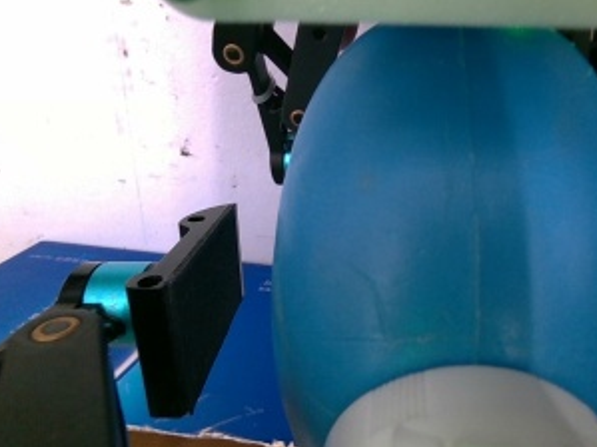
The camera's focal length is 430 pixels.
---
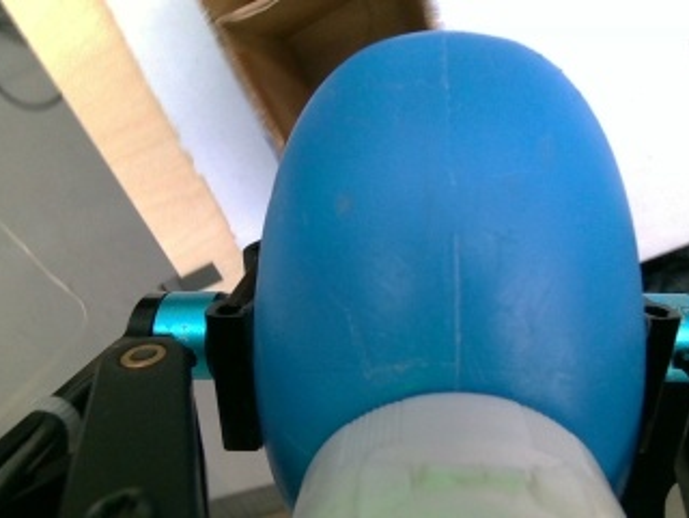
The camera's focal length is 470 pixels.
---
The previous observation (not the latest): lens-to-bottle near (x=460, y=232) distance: 5.3 cm
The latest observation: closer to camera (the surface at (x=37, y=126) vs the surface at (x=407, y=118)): The surface at (x=407, y=118)
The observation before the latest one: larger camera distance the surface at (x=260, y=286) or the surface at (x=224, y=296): The surface at (x=260, y=286)
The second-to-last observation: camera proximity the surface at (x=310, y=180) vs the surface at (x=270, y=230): The surface at (x=310, y=180)
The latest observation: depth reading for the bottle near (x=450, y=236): 6.5 cm
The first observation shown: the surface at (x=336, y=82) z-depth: 6.3 cm
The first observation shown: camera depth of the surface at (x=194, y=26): 28.9 cm
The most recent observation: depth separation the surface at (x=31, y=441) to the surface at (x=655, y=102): 28.7 cm
